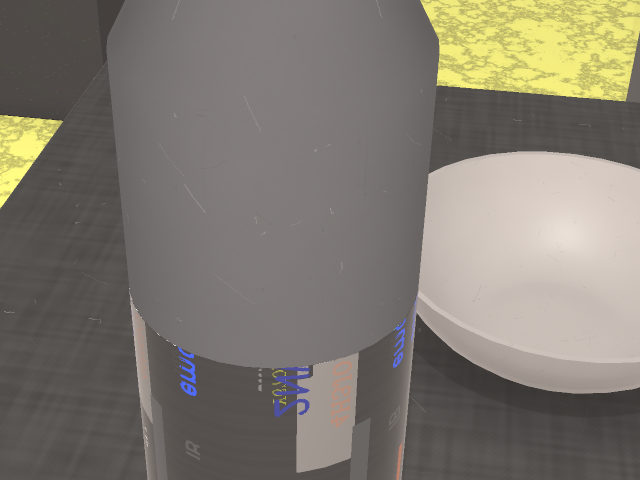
What's the length of the vector from pixel (126, 341) to the bowl seen at (536, 268)?

Just about 0.223m.

What's the depth of the bowl seen at (536, 268) in this frame?

It's 0.596m away.

Camera distance of pixel (590, 446)?

Maybe 0.494m.

Range to pixel (162, 117)?

The camera is 0.265m from pixel (162, 117).

Not the pixel distance, the real one: how far is pixel (619, 150) from pixel (429, 42)?

Around 0.467m.

